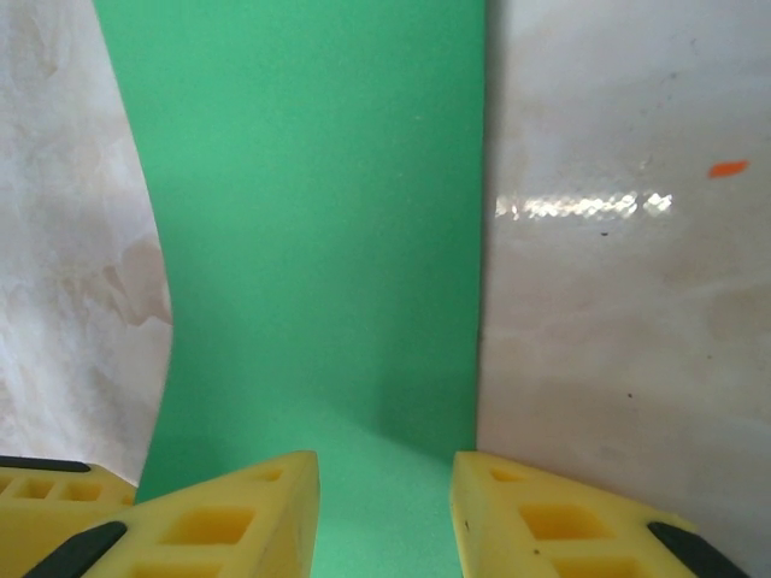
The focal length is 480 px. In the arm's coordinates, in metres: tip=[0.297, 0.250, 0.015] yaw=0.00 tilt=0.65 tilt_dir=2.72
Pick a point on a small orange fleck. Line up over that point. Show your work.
Small orange fleck: pixel (727, 169)
Spot straight below the gripper: (406, 458)
Error right in the image ≈ 0.048 m
Error up in the image ≈ 0.057 m
Image right, in the arm's axes = (cos(yaw), sin(yaw)) = (cos(0.00), sin(0.00)) = (1.000, 0.000)
Image up, in the arm's axes = (-sin(yaw), cos(yaw)) = (0.000, 1.000)
Move = error right * image right + error up * image up = 0.048 * (1.000, 0.000) + 0.057 * (0.000, 1.000) = (0.048, 0.057) m
Target = tip + move = (0.297, 0.250) + (0.048, 0.057) = (0.345, 0.307) m
Length of the move = sqrt(0.048^2 + 0.057^2) = 0.075 m
Lined up before the move (within 0.02 m)? 0.075 >= 0.02, so no
